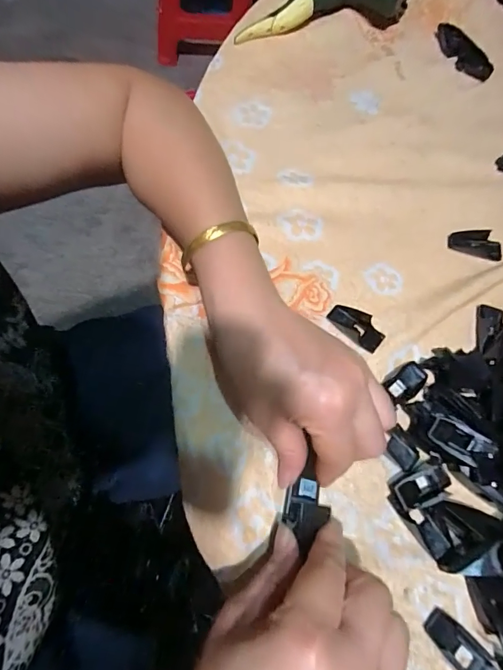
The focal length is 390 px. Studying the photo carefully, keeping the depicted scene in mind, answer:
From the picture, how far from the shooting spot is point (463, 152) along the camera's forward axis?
14.61 inches

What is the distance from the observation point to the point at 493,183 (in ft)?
1.204

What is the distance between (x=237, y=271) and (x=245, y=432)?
10.7cm

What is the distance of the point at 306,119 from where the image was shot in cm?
36.5

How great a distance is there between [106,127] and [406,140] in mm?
277

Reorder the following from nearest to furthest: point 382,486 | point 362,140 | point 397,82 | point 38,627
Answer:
point 382,486 → point 38,627 → point 362,140 → point 397,82

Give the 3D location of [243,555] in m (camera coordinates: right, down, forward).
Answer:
(-0.005, 0.128, 0.238)

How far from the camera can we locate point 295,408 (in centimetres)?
20.2

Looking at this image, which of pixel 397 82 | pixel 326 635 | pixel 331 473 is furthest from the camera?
pixel 397 82

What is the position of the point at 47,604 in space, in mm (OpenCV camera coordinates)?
(-158, 206, 307)

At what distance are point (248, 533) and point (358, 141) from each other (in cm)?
34.2

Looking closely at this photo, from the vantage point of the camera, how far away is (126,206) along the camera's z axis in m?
1.166

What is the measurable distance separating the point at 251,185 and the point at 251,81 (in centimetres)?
13.2

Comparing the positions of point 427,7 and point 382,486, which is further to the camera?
point 427,7

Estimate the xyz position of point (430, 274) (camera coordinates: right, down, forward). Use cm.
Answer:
(14.5, -5.0, 32.1)

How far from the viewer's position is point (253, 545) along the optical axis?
0.240 meters

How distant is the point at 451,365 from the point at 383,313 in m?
0.058

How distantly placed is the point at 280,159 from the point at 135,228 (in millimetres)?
920

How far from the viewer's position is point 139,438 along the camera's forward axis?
0.375 meters

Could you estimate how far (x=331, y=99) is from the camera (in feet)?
1.243

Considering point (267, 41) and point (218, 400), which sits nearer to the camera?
point (218, 400)

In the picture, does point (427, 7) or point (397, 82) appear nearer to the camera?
point (397, 82)

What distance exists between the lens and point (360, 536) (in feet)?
0.823
